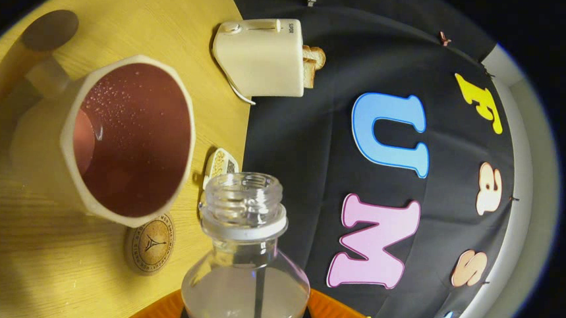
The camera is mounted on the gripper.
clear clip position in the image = no clear clip visible
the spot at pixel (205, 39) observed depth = 31.6cm
